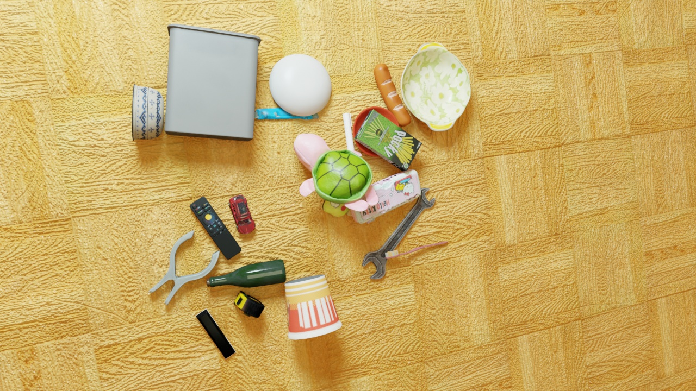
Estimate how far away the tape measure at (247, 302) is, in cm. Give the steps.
Opposite edges: (235, 297), (261, 312)
True span parallel to the image plane ~ 6.8 cm
Apparent span = sqrt((261 - 235)**2 + (312 - 297)**2) = 30 px
Focal length ~ 500 px
Distance = focal length * true span / apparent span = 500 * 6.8 / 30 = 113.3 cm
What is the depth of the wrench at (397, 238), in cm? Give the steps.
Opposite edges: (427, 198), (370, 278)
True span parallel to the image plane ~ 24.9 cm
Apparent span = sqrt((427 - 370)**2 + (278 - 198)**2) = 98 px
Distance = focal length * true span / apparent span = 500 * 24.9 / 98 = 127.0 cm
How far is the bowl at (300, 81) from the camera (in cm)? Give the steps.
Opposite edges: (269, 84), (331, 84)
True span parallel to the image plane ~ 14.4 cm
Apparent span = 331 - 269 = 62 px
Distance = focal length * true span / apparent span = 500 * 14.4 / 62 = 116.1 cm
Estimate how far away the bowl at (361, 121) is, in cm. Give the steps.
Opposite edges: (386, 108), (358, 149)
True span parallel to the image plane ~ 12.0 cm
Apparent span = sqrt((386 - 358)**2 + (149 - 108)**2) = 50 px
Distance = focal length * true span / apparent span = 500 * 12.0 / 50 = 120.0 cm
